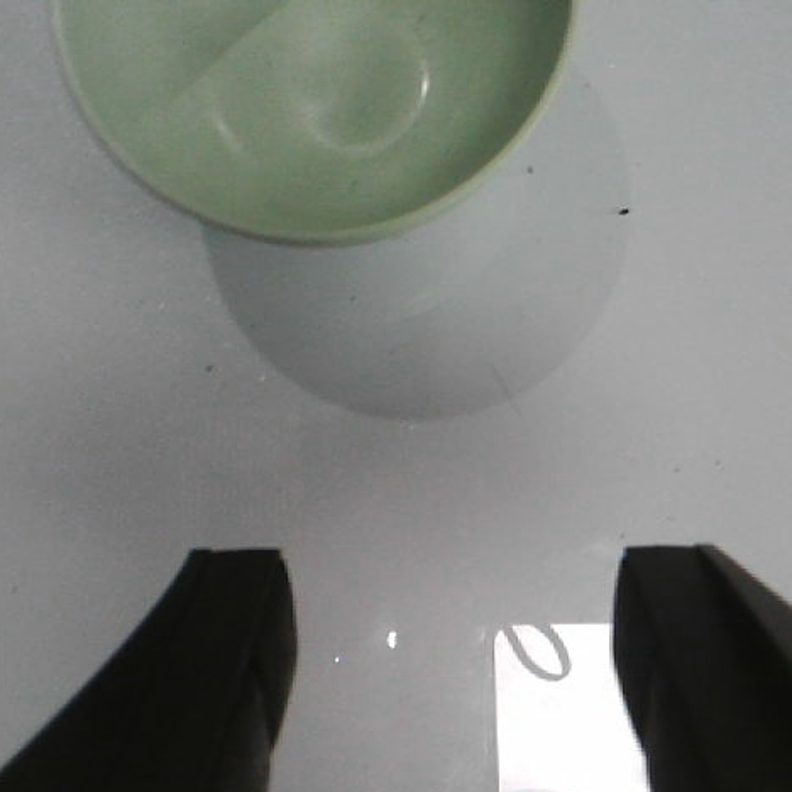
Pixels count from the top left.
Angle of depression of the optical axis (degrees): 84
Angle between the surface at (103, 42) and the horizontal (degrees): 74
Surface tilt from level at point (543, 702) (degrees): 0
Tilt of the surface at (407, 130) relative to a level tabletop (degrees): 0
